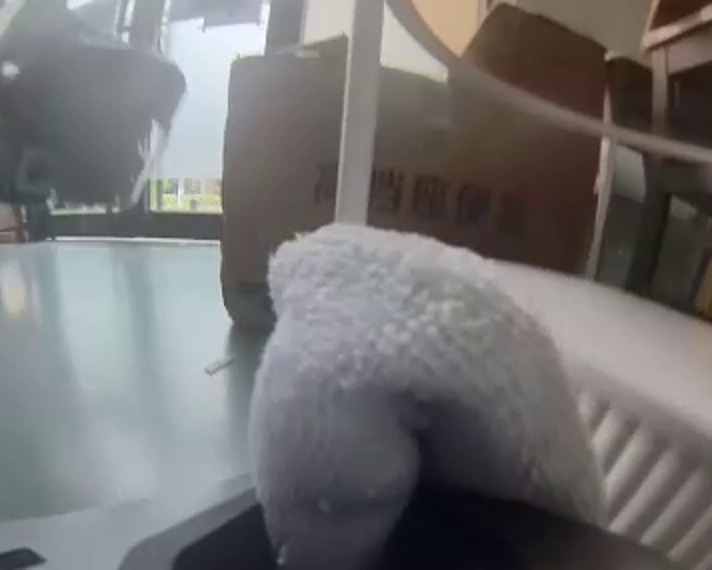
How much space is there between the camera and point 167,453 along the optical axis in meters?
0.220

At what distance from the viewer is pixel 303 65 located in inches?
17.48

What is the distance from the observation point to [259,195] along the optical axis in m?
0.484

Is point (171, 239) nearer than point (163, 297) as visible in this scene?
No

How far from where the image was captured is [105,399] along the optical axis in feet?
0.885

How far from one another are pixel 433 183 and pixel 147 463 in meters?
0.548

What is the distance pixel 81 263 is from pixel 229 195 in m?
0.897

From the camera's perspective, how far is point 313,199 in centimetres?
49.5

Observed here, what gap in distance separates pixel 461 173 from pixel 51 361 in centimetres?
72.2

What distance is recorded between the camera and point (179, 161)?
1.378 metres

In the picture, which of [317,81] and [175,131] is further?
[175,131]

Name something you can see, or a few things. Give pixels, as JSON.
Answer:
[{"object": "fluffy white cloth", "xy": [403, 393]}]

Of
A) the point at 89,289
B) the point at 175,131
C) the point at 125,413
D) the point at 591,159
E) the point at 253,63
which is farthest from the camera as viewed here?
the point at 175,131

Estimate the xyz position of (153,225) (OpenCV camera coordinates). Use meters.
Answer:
(-1.083, -0.351, 1.425)

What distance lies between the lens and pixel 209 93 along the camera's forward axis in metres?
1.305

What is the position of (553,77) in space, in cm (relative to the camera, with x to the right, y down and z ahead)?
(37.3, -39.9, 47.3)

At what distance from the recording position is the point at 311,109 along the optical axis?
463 mm

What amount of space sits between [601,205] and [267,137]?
2.210 ft
